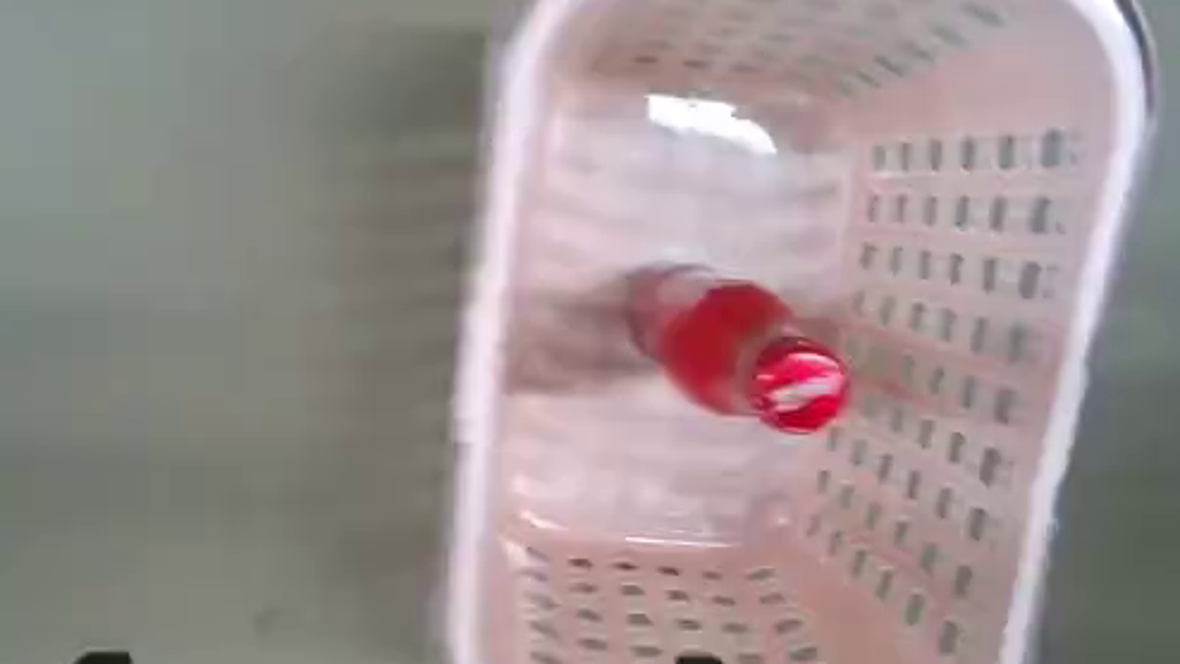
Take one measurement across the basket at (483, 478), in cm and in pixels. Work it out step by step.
Real span ≈ 20.0 cm
Edges: (464, 312), (1084, 377)
Apparent span = √((1084 − 464)² + (377 − 312)²) = 623 px
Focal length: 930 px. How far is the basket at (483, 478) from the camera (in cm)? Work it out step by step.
Distance = focal length × real span ÷ apparent span = 930 × 20.0 ÷ 623 = 29.9 cm
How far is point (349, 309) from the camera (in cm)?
46.4
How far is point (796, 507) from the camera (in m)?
0.463
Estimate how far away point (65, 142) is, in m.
0.452
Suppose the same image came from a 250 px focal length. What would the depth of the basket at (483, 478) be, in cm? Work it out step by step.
Distance = focal length × real span ÷ apparent span = 250 × 20.0 ÷ 623 = 8.0 cm
